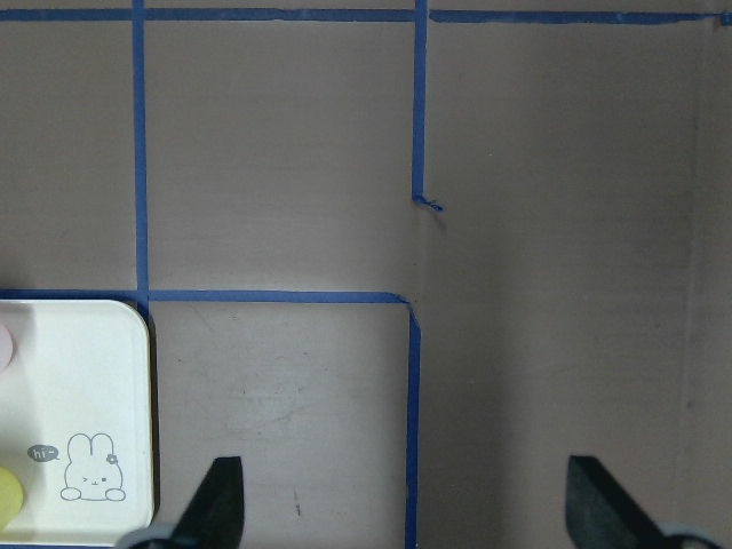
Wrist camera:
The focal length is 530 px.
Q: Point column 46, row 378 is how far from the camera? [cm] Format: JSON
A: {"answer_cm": 47.1}
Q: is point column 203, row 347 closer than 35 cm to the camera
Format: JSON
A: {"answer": false}
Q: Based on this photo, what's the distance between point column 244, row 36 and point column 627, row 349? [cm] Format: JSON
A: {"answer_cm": 43.0}
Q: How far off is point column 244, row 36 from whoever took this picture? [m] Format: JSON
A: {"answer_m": 0.450}
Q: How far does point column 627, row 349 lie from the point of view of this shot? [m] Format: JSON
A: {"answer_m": 0.467}
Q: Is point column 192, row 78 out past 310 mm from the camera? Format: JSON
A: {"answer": true}
